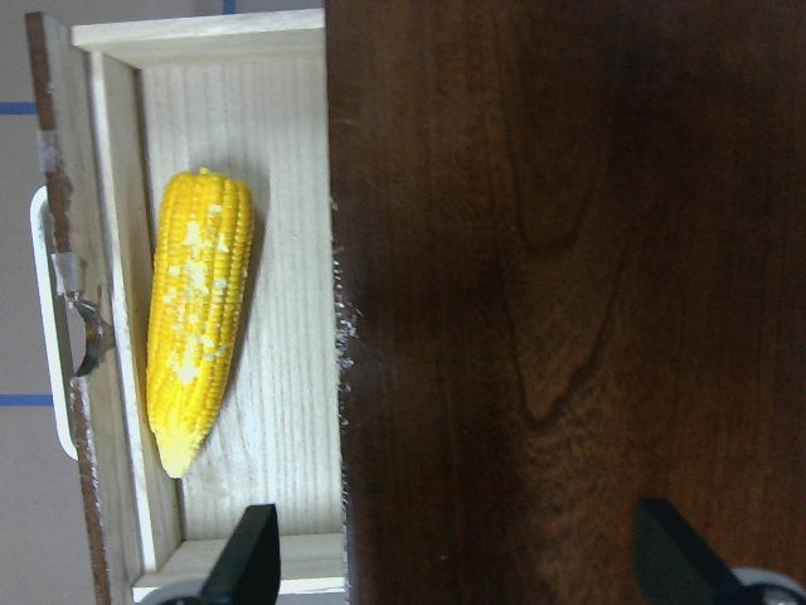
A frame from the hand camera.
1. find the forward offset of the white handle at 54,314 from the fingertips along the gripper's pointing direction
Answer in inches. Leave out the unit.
7.1
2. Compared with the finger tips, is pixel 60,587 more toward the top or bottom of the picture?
bottom
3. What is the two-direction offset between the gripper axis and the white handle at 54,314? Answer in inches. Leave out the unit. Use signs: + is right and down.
-8.5, -1.2
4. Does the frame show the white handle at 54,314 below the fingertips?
no
